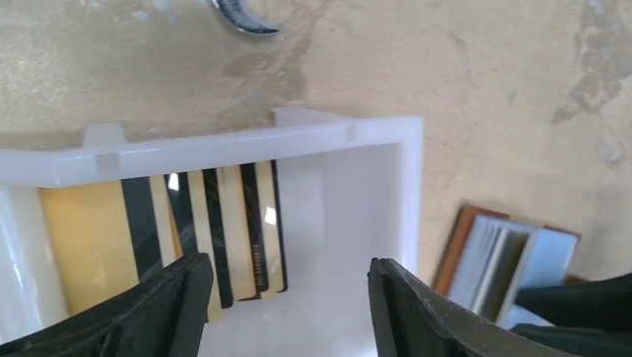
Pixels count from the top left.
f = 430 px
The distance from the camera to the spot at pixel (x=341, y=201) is 264 mm.
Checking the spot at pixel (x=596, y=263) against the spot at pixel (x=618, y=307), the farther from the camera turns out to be the spot at pixel (x=596, y=263).
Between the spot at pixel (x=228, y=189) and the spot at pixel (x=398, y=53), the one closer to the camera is the spot at pixel (x=228, y=189).
